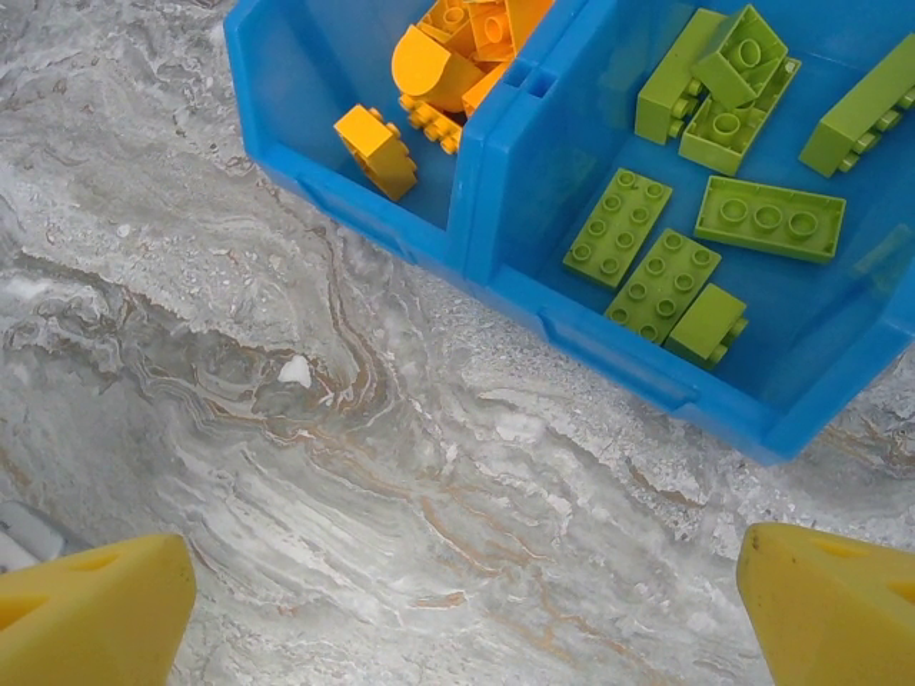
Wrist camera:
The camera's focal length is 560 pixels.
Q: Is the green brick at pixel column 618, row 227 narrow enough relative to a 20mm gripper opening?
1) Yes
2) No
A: 2
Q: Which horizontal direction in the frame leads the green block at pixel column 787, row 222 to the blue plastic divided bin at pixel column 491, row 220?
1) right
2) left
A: 2
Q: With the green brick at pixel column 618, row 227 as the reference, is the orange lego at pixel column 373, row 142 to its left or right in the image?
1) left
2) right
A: 1
